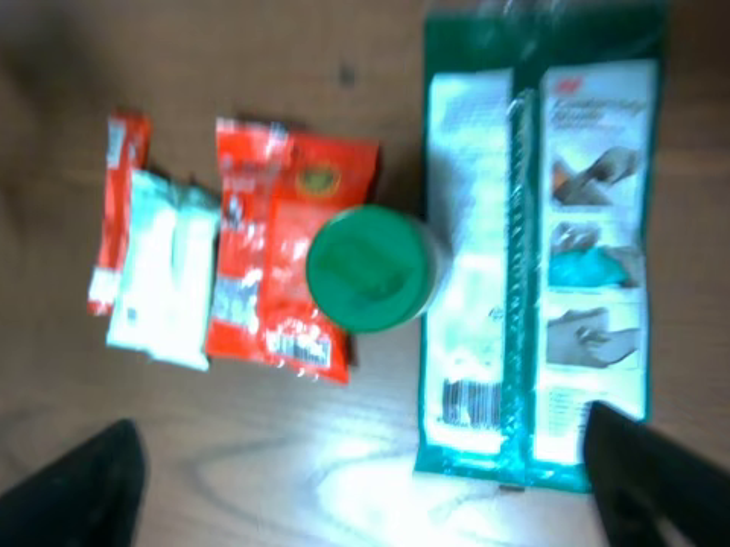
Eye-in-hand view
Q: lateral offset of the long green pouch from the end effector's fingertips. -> 4.5 inches to the right
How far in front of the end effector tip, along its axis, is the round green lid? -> 6.2 inches
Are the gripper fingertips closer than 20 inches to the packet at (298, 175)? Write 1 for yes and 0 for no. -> 1
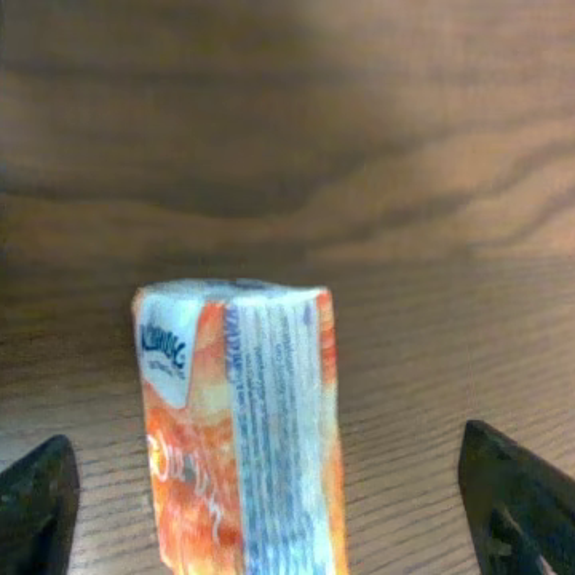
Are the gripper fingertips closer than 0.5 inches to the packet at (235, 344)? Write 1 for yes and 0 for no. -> 0
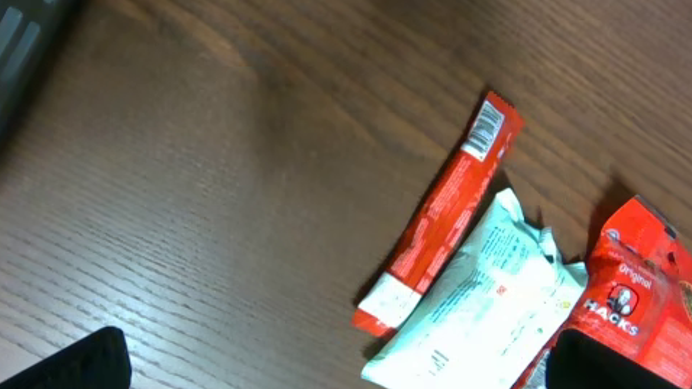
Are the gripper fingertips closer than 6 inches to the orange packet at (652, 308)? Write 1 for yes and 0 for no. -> 0
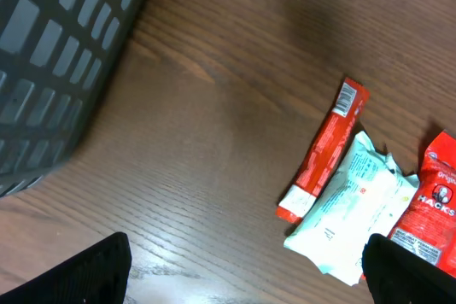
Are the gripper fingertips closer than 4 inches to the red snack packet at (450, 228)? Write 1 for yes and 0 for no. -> 0
